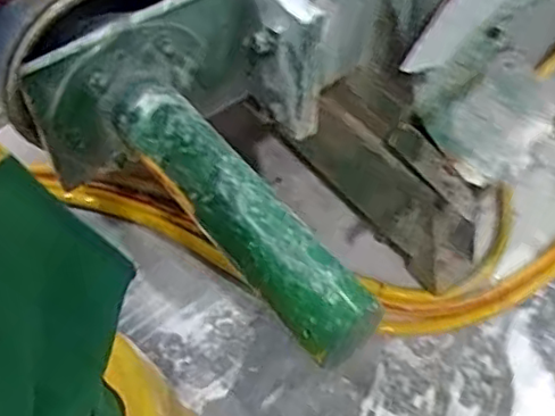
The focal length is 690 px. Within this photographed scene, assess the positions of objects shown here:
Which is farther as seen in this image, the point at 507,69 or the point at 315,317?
the point at 507,69

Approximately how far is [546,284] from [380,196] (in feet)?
1.372

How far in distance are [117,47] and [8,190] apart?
568mm

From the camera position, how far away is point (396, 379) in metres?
1.307

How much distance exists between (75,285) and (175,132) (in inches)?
19.71

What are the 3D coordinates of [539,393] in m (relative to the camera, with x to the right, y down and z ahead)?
(0.497, 0.352, 1.302)

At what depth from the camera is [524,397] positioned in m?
1.300

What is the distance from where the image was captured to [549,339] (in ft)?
4.441

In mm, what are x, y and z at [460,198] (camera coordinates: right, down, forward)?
(305, -16, 1153)

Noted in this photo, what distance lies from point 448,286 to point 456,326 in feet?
0.266

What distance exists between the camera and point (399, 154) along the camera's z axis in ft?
3.975

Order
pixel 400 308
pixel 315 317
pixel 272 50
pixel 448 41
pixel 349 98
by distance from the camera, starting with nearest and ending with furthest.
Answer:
pixel 315 317 < pixel 272 50 < pixel 448 41 < pixel 349 98 < pixel 400 308

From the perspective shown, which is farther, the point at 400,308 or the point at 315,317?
the point at 400,308

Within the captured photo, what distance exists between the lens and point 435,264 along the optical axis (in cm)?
131.0

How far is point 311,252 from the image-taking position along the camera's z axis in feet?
2.319

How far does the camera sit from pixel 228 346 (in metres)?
1.334

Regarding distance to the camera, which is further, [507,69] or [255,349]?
[255,349]

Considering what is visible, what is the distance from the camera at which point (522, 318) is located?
4.520ft

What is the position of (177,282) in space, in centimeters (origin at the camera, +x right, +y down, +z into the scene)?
(-19.9, 14.9, 139.0)

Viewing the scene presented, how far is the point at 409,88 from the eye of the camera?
114.1cm

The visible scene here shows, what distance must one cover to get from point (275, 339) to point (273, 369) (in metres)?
0.059

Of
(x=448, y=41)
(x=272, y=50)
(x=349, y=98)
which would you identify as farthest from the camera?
(x=349, y=98)

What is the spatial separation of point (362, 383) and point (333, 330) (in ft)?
2.222
